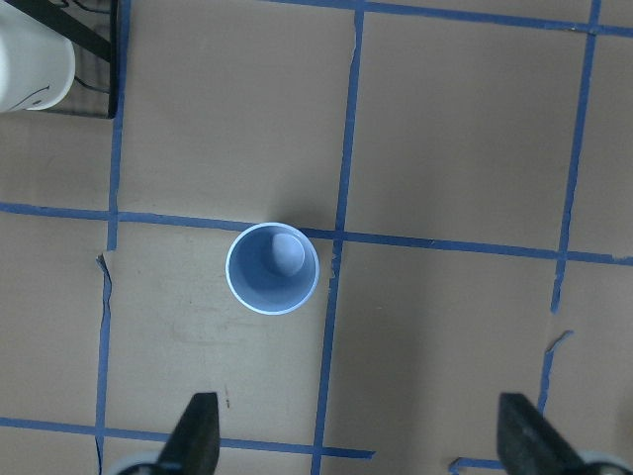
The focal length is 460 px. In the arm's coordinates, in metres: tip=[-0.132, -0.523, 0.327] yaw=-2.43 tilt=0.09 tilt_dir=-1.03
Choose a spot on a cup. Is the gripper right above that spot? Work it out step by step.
Cup: at (271, 259)
Going straight down, the gripper lands at: (328, 285)
Offset right in the picture ≈ -0.061 m
Offset up in the picture ≈ 0.029 m
Picture right, in the arm's axes = (cos(yaw), sin(yaw)) = (cos(-2.43), sin(-2.43)) = (-0.757, -0.653)
Picture up, in the arm's axes = (-sin(yaw), cos(yaw)) = (0.653, -0.757)
Move = offset right · picture right + offset up · picture up = -0.061 · (-0.757, -0.653) + 0.029 · (0.653, -0.757) = (0.065, 0.018) m
Target = tip + move = (-0.132, -0.523) + (0.065, 0.018) = (-0.067, -0.505) m
Length of the move = √(0.065² + 0.018²) = 0.067 m
Lined up (within 0.02 m)? 0.067 ≥ 0.02, so no
